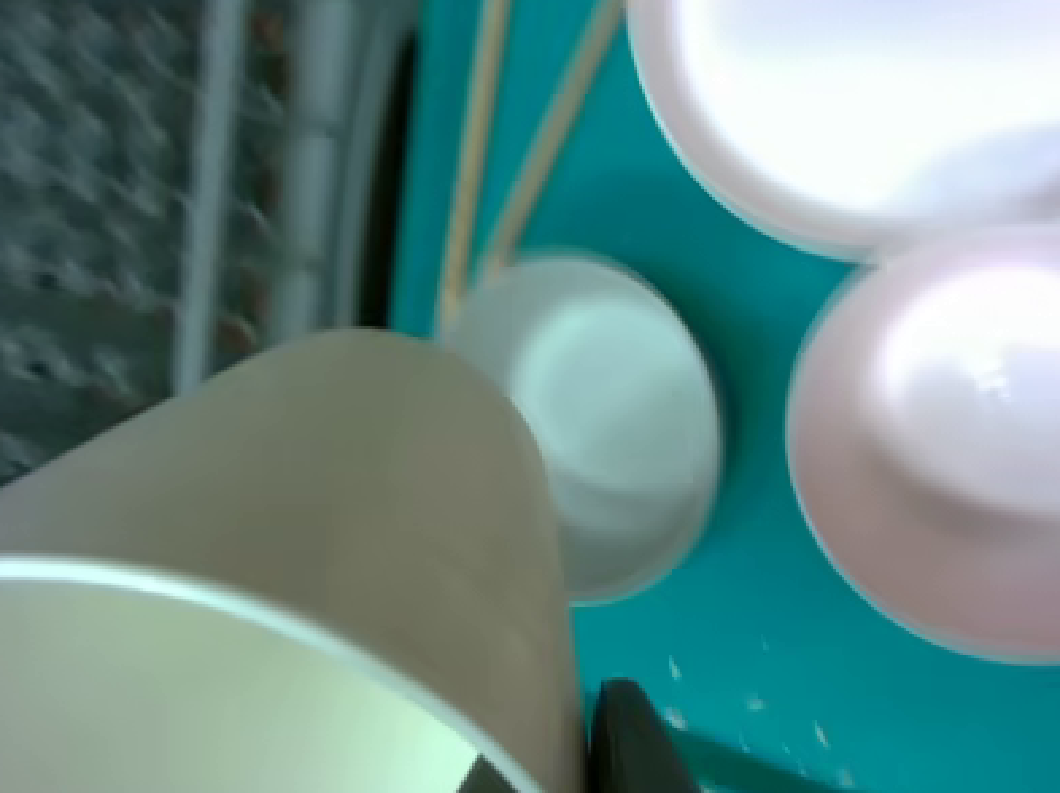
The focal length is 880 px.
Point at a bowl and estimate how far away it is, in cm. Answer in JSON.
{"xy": [1037, 451], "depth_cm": 26.5}
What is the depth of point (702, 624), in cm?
33.0
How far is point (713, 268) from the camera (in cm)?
31.6
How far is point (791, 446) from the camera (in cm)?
26.2
